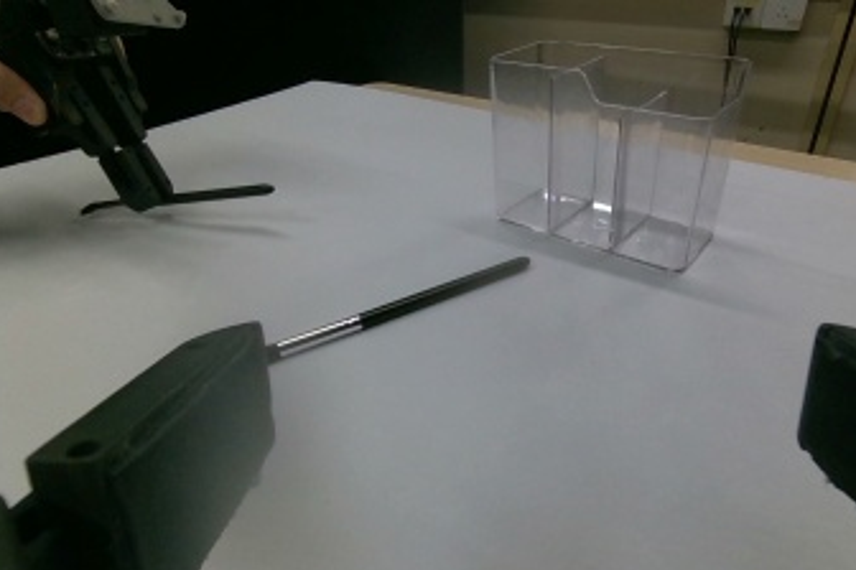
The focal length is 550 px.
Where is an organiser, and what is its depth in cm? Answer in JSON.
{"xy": [615, 153], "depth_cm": 28.7}
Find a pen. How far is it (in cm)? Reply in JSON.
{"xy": [416, 304], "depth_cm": 28.5}
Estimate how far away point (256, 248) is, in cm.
35.0
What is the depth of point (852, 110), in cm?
127.3
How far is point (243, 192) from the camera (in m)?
0.395
